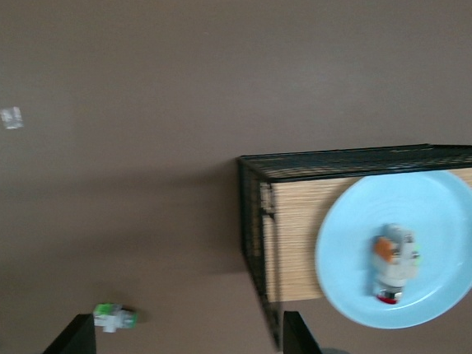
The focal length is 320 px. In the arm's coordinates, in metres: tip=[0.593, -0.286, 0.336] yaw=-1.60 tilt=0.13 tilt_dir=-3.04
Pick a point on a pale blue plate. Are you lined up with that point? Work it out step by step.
Pale blue plate: at (431, 203)
Spot straight below the gripper: (200, 191)
Error right in the picture ≈ 0.253 m
Error up in the picture ≈ 0.013 m, after correcting for the viewing angle (in raw pixels, the point is below the landing spot)
Picture right, in the arm's axes = (cos(yaw), sin(yaw)) = (cos(-1.60), sin(-1.60)) = (-0.029, -1.000)
Picture up, in the arm's axes = (-sin(yaw), cos(yaw)) = (1.000, -0.029)
Move = error right × picture right + error up × picture up = 0.253 × (-0.029, -1.000) + 0.013 × (1.000, -0.029) = (0.006, -0.253) m
New position = tip + move = (0.593, -0.286) + (0.006, -0.253) = (0.599, -0.539) m
Distance to move = √(0.006² + (-0.253)²) = 0.253 m
Lined up (within 0.02 m)? 0.253 ≥ 0.02, so no
